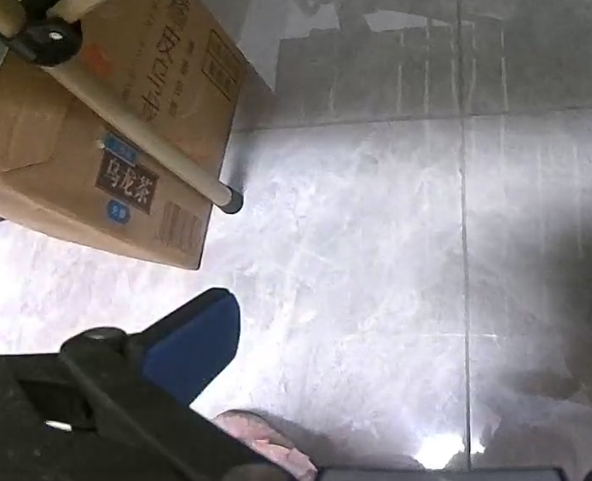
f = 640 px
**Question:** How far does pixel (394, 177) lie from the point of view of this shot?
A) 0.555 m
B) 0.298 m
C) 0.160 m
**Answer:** A

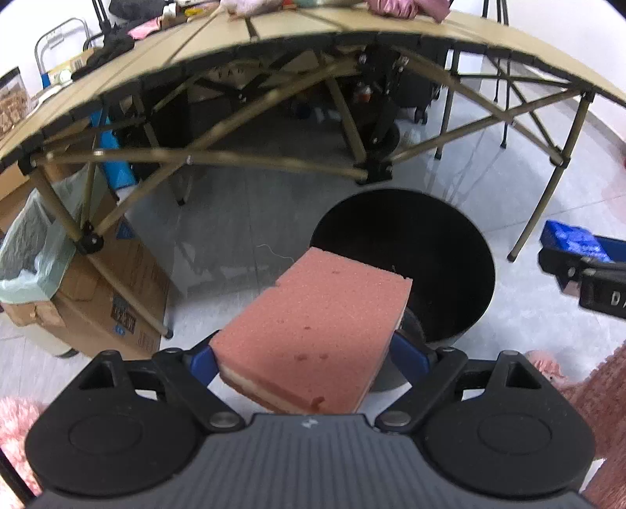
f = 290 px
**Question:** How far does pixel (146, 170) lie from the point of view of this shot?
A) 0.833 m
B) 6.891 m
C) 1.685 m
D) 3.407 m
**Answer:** A

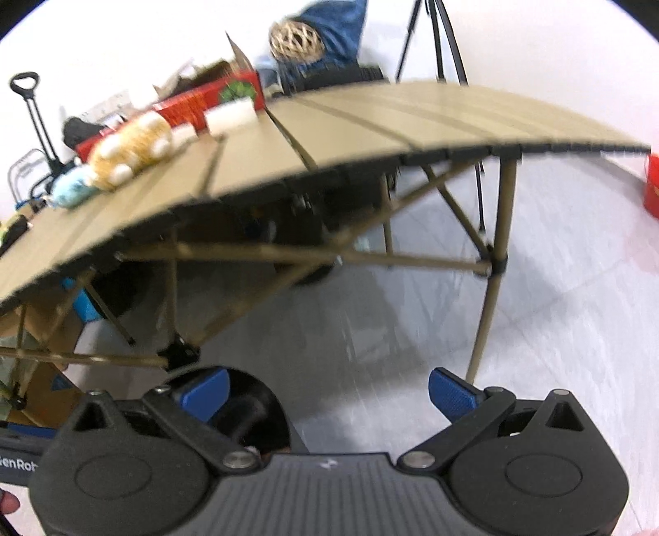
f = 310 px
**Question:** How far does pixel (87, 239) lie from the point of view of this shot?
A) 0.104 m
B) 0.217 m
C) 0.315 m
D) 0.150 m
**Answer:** D

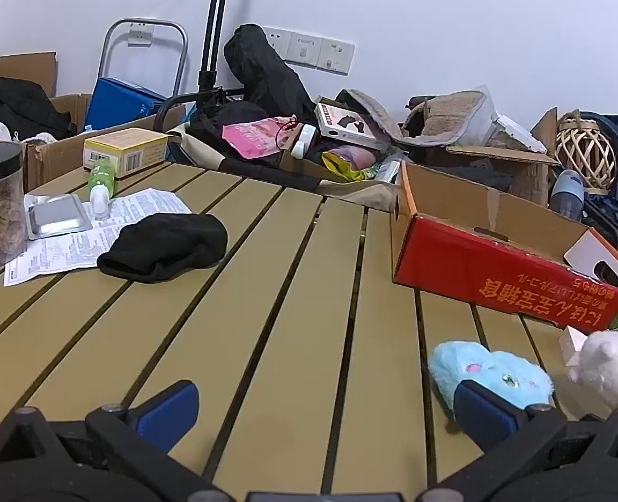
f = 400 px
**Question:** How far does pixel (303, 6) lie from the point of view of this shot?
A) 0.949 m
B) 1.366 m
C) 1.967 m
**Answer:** A

